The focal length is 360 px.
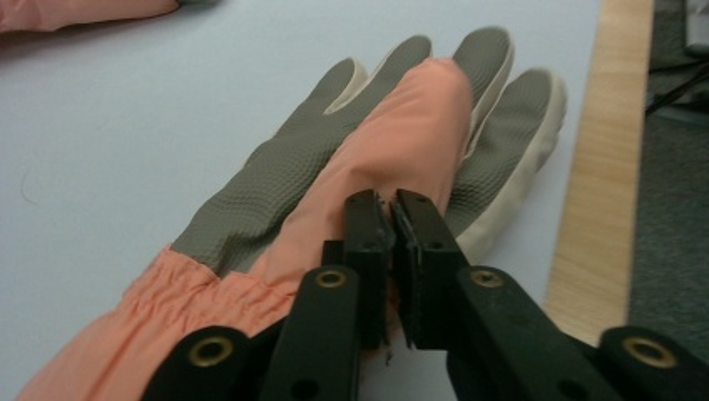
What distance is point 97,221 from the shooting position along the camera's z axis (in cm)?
17.5

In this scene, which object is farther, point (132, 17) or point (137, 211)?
point (132, 17)

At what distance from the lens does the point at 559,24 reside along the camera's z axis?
9.20 inches

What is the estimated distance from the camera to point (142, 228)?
6.76 inches

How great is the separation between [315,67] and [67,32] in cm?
18.7

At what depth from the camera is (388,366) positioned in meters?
0.134

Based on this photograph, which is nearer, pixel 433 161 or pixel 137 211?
pixel 433 161

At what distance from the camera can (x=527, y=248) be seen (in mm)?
159

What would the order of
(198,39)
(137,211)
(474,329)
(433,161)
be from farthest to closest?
1. (198,39)
2. (137,211)
3. (433,161)
4. (474,329)

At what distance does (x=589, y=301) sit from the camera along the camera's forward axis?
14.6 centimetres

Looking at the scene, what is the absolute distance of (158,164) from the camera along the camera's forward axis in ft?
0.621

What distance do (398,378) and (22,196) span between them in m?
0.204

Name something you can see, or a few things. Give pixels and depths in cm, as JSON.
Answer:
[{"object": "pink-and-grey glove", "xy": [351, 167], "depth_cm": 11.2}]

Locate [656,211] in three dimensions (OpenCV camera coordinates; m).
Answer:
(0.694, 0.026, 0.828)

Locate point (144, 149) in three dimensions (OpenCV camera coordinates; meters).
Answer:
(-0.112, -0.027, 0.194)

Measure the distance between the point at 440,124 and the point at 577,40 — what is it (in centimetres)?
17.0

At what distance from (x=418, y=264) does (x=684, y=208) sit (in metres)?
1.056

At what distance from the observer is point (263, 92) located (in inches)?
8.27
